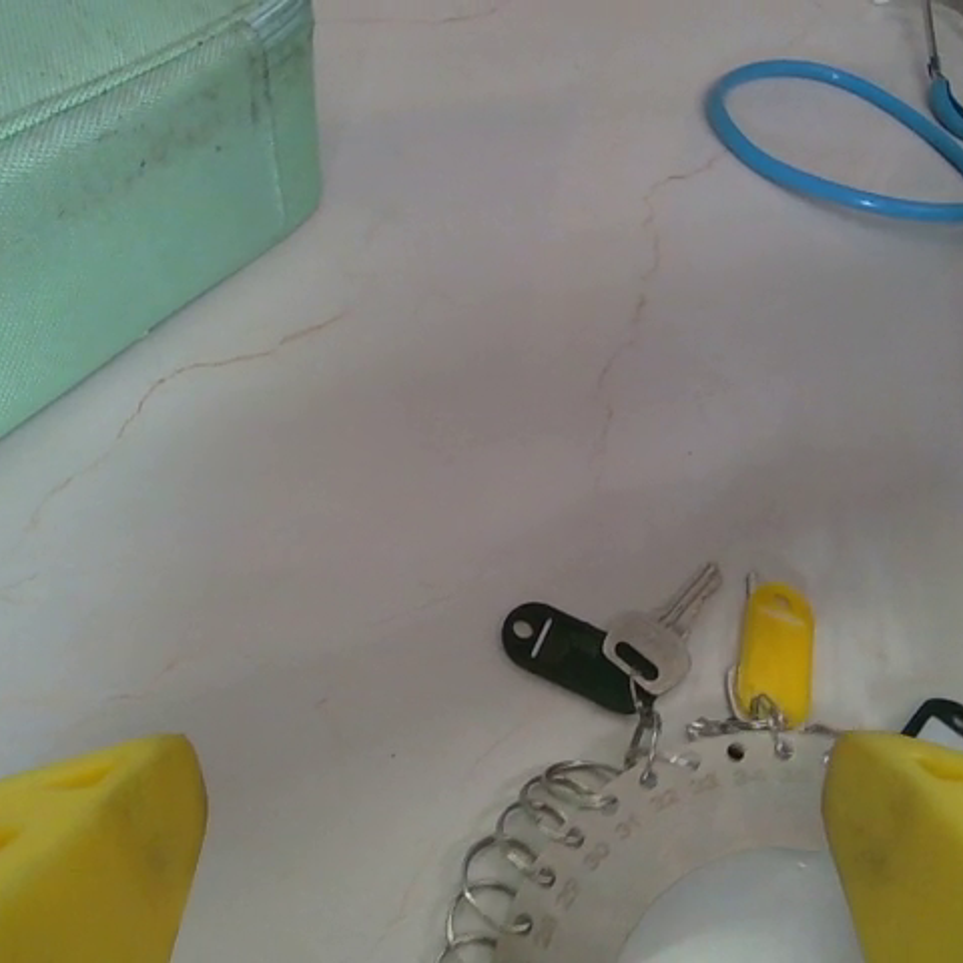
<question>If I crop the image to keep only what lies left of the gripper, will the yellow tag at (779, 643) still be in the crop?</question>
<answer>no</answer>
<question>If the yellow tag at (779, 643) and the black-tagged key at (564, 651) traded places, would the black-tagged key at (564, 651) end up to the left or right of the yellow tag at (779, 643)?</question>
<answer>right</answer>
